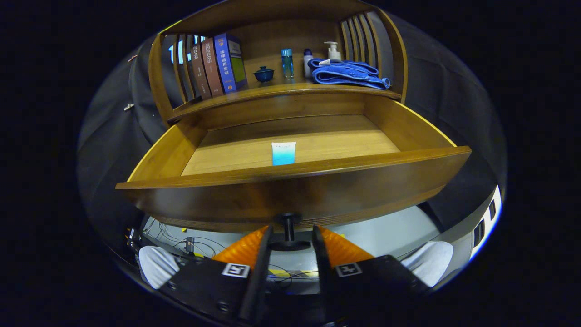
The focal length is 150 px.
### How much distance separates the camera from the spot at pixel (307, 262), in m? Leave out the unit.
0.751

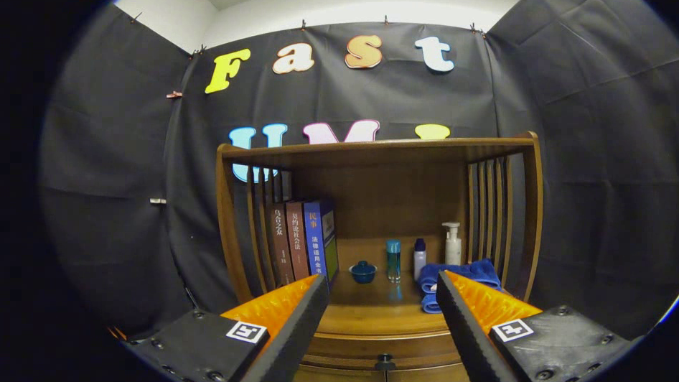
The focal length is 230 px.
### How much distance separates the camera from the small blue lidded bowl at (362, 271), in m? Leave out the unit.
0.580

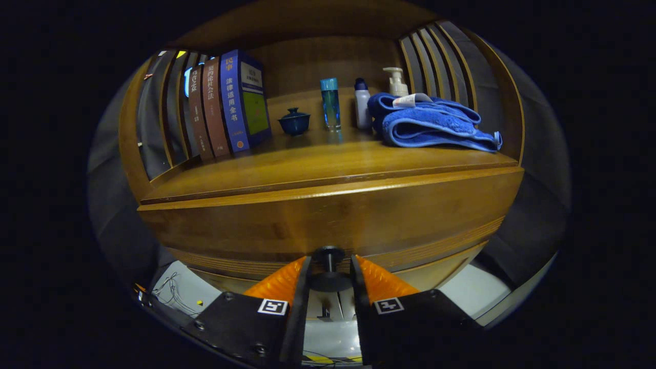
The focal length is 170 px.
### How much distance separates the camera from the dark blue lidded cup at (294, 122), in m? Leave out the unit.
0.306

